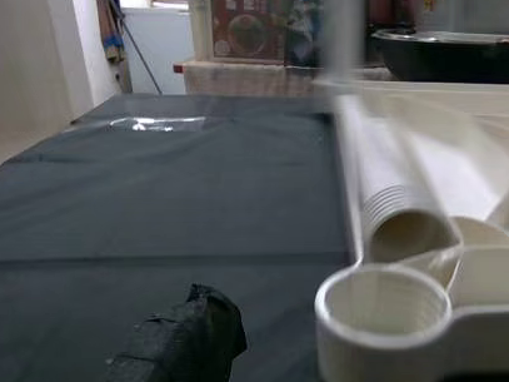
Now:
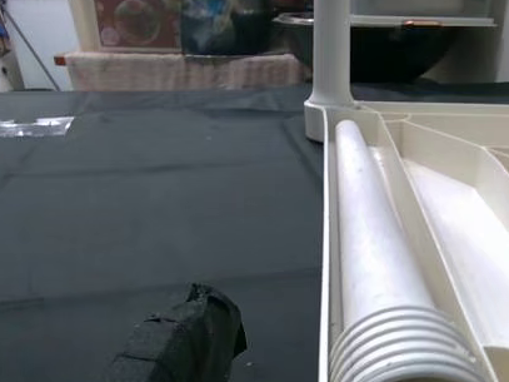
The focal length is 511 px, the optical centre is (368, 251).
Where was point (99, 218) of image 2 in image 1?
[242, 201]
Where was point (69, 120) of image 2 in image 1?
[202, 119]
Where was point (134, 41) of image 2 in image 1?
[243, 53]
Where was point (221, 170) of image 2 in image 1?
[338, 168]
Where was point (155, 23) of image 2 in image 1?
[263, 36]
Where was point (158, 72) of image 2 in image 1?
[261, 80]
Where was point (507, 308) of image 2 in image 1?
out of view
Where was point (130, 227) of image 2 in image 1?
[269, 209]
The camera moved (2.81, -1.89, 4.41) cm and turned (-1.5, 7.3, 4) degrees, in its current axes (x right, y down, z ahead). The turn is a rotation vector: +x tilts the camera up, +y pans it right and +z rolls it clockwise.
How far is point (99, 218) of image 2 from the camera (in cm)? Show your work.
Match in image 1: (242, 201)
Lens distortion: small
Corrected for the turn = (242, 201) rotated by (1.5, -7.3, -4) degrees = (166, 197)
Shift in x = 166 − 99 = 67 px
Pixels from centre = 166 − 368 = -202 px
Depth = (focal length × move right − pixels from centre × move ahead) / shift = (511 × 2.81 − (-202) × 4.41) / 67 = (1435.91 − (-890.82)) / 67 = 2326.73 / 67 = 34.7 cm
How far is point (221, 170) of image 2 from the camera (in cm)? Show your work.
Match in image 1: (338, 168)
Lens distortion: small
Corrected for the turn = (338, 168) rotated by (1.5, -7.3, -4) degrees = (265, 157)
Shift in x = 265 − 221 = 44 px
Pixels from centre = 265 − 368 = -103 px
Depth = (focal length × move right − pixels from centre × move ahead) / shift = (511 × 2.81 − (-103) × 4.41) / 44 = (1435.91 − (-454.23)) / 44 = 1890.14 / 44 = 43.0 cm
